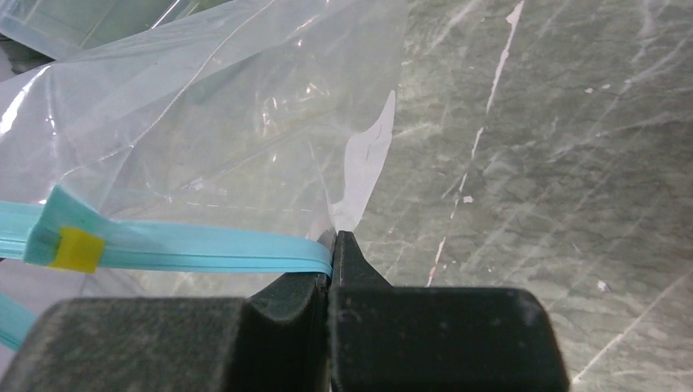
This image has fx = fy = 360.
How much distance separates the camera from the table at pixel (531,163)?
approx. 28.1 cm
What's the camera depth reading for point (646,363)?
approx. 23.1 cm
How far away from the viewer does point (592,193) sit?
approx. 25.8 cm
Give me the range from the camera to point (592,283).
approx. 25.1 cm
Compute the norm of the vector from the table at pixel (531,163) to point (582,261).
approx. 8.2 cm
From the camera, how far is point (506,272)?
approx. 28.0 cm
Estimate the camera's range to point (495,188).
approx. 29.2 cm
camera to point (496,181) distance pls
approx. 29.3 cm
